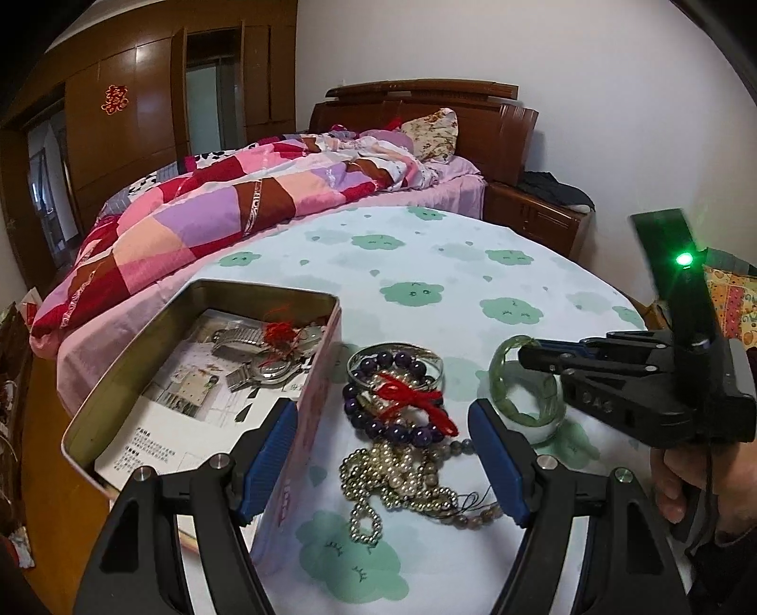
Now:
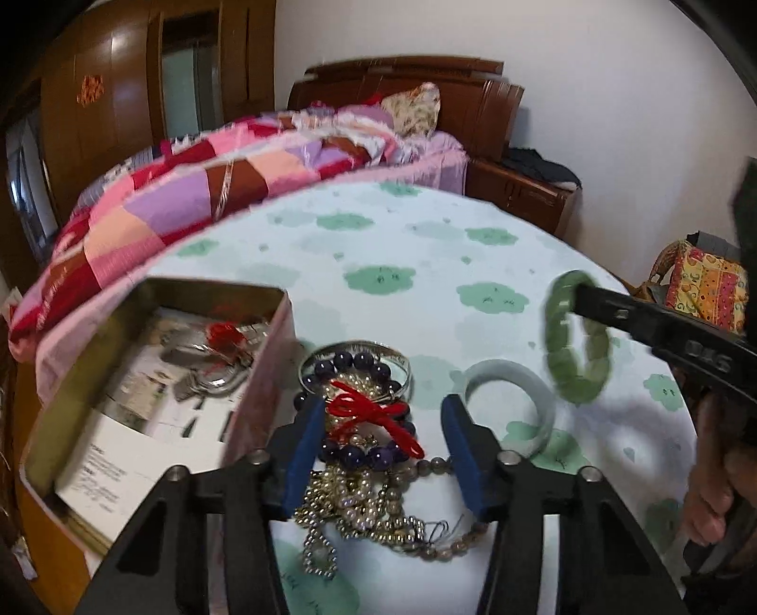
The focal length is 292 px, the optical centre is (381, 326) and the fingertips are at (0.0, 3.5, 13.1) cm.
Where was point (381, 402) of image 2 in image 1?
[420, 391]
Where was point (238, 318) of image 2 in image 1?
[287, 321]
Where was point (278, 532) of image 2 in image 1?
[324, 504]
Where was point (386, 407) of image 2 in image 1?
[425, 394]
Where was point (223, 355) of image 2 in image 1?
[277, 351]
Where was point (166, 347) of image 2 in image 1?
[217, 344]
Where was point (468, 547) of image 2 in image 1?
[495, 515]
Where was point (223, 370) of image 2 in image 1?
[277, 364]
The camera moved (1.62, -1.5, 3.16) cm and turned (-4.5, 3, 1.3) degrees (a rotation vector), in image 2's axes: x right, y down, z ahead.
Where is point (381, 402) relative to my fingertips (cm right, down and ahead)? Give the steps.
Same point in image 1: (420, 391)
Lens distortion: small
Corrected for the turn = (420, 391) rotated by (4.5, -3, -1.3) degrees = (405, 366)
Parallax in y = 366 - 402 = -36 px
Pixels from centre = 366 - 326 = 40 px
Depth = (focal length * move down - pixels from centre * move ahead) / parallax = (292 * (-1.5) - 40 * 3.16) / (-36) = (-438 - 126.4) / (-36) = -564.4 / (-36) = 15.7 cm
Right of the camera = (x - centre x) * depth / focal length = (381 - 381) * 15.7 / 292 = 0.0 cm
Down from the camera = (y - centre y) * depth / focal length = (402 - 326) * 15.7 / 292 = 4.1 cm
Offset = (right, down, depth) - fingertips = (0.0, 4.1, 15.7) - (0.0, 3.5, 13.1) = (0.0, 0.6, 2.6) cm
Is that point where the fingertips would close? no
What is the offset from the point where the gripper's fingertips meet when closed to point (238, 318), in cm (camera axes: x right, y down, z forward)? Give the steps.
Same point in image 1: (287, 321)
Lens distortion: too large to triangulate
Estimated depth ≈ 20.6 cm
Right of the camera ≈ -11.1 cm
Down from the camera ≈ -0.6 cm
Offset = (right, down, depth) - fingertips = (-11.1, -0.6, 20.6) - (0.0, 3.5, 13.1) = (-11.1, -4.1, 7.5) cm
Is that point where the fingertips would close? no
